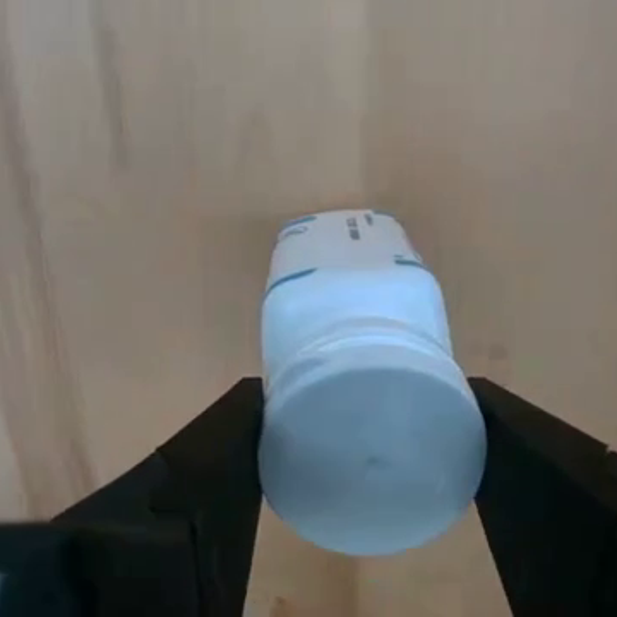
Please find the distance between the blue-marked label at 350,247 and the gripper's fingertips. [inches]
1.4 inches

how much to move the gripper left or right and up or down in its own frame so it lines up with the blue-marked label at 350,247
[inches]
left 0.2 inches; up 1.0 inches

